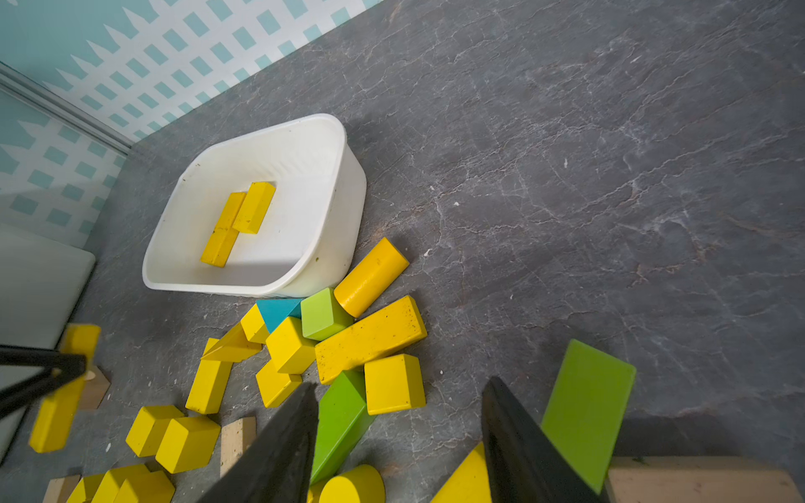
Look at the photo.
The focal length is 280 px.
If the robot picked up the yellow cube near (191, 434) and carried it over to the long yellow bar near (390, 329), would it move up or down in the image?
up
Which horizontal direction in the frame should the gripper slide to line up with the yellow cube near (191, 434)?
left
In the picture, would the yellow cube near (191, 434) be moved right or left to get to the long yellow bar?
right
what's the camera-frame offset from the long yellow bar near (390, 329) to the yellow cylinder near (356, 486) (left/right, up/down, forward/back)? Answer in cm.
left: 1.9, down: 7.5, back: 4.4
